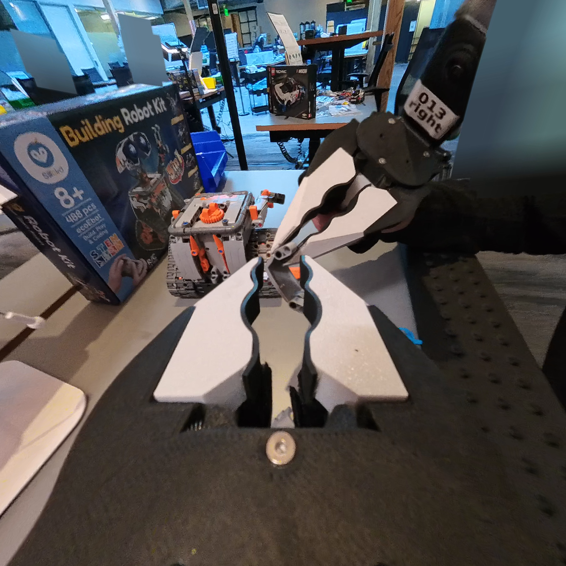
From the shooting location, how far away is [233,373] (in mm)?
68

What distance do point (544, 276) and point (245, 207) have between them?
1.801 m

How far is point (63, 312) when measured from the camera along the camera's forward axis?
353 mm

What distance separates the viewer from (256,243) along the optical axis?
0.310 metres

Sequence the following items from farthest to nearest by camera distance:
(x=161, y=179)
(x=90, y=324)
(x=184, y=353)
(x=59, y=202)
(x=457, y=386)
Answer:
(x=161, y=179) > (x=90, y=324) > (x=59, y=202) > (x=457, y=386) > (x=184, y=353)

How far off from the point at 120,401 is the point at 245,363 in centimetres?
3.3

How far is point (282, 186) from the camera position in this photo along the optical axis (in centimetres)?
59.9

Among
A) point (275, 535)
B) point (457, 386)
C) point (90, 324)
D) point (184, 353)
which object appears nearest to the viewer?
point (275, 535)

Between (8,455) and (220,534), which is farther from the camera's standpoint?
(8,455)

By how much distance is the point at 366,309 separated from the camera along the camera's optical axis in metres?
0.092

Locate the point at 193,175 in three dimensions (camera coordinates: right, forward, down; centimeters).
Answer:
(-18.5, 49.1, -22.2)

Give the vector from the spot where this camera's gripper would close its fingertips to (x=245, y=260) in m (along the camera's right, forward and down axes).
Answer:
(-0.044, 0.128, -0.011)

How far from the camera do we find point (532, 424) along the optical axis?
0.189 metres

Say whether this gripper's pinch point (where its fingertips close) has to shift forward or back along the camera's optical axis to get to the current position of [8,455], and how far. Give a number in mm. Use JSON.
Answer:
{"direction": "forward", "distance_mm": 70}

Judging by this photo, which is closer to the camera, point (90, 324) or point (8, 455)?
point (8, 455)

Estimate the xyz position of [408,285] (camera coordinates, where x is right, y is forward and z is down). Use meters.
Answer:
(0.170, 0.322, 0.003)

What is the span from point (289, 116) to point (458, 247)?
68.11 inches

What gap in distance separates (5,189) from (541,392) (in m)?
0.513

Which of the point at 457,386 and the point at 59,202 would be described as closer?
the point at 457,386

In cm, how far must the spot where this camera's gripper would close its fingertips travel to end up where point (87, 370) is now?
29.2

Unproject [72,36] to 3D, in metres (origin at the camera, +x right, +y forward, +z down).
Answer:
(-4.219, 4.770, -4.941)

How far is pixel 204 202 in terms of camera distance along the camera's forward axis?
0.307m

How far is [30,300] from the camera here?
37.9 cm

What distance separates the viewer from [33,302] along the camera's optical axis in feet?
1.231

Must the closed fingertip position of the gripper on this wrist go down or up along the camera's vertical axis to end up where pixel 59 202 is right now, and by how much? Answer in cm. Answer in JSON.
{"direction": "up", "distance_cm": 7.1}

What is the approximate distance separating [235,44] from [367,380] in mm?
6195

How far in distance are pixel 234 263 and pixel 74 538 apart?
25.6cm
